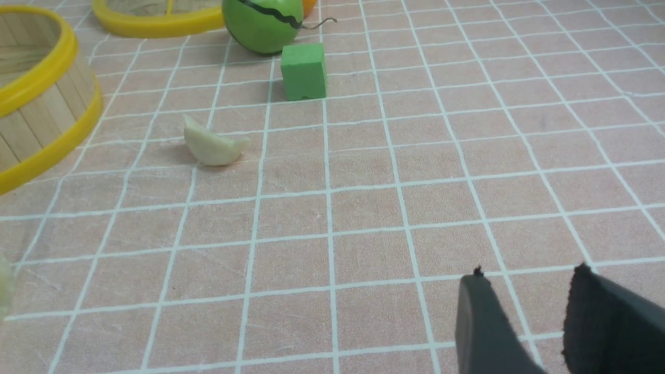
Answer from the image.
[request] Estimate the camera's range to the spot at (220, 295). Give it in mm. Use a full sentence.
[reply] In camera coordinates, the spot at (220, 295) has a depth of 270 millimeters.
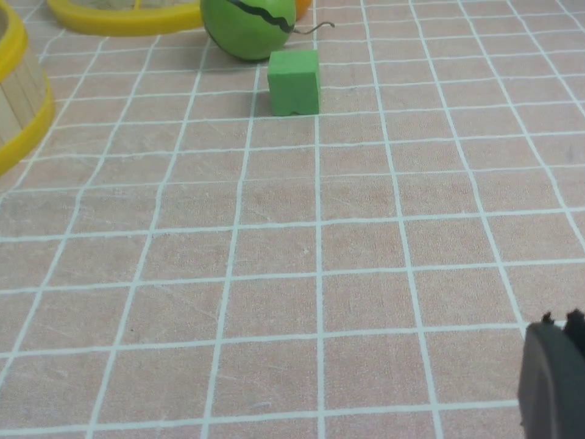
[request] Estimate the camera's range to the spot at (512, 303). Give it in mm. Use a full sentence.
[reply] In camera coordinates, the spot at (512, 303) has a depth of 268 millimeters.
